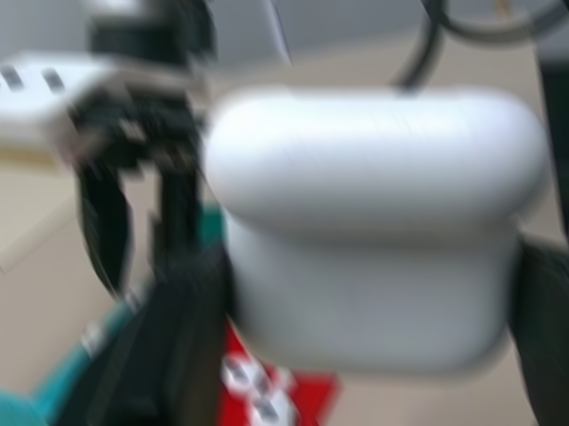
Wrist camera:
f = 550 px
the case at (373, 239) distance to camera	86 mm
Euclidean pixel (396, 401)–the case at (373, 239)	132 mm
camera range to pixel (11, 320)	332 mm
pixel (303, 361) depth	94 mm
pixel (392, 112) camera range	76 mm
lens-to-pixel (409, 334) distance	89 mm
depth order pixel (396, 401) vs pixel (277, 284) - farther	pixel (396, 401)
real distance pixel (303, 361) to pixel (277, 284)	15 mm
